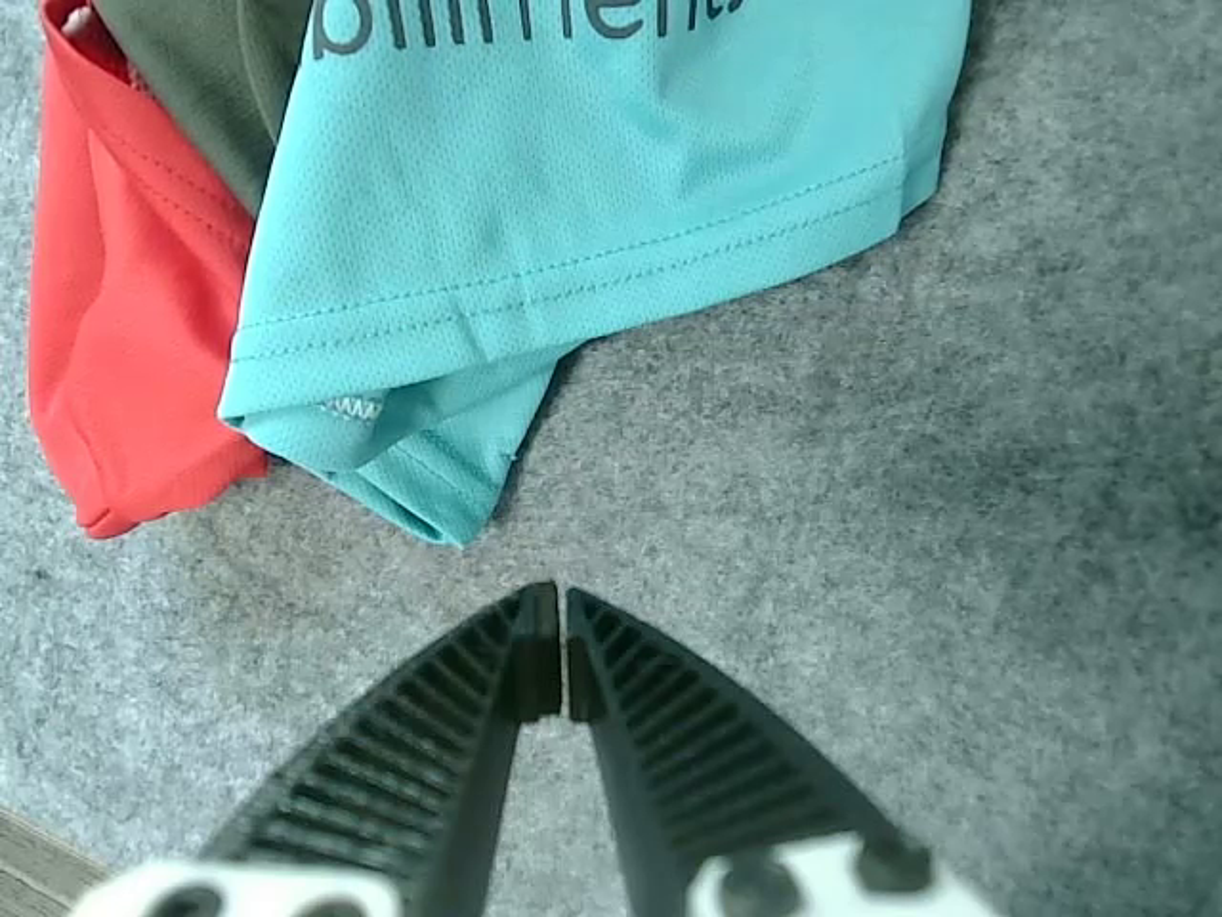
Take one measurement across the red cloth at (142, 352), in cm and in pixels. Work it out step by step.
True span ≈ 10.1 cm
Edge pixels: (127, 63), (152, 519)
Span in the image = √((152 - 127)² + (519 - 63)²) = 457 px
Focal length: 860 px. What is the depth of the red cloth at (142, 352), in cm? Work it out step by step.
Distance from the camera = focal length × true span / span in the image = 860 × 10.1 / 457 = 19.0 cm
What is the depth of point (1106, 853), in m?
0.192
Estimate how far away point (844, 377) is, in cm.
20.7
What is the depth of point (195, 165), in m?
0.178
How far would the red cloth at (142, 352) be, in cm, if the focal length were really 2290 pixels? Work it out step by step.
Distance from the camera = focal length × true span / span in the image = 2290 × 10.1 / 457 = 50.6 cm
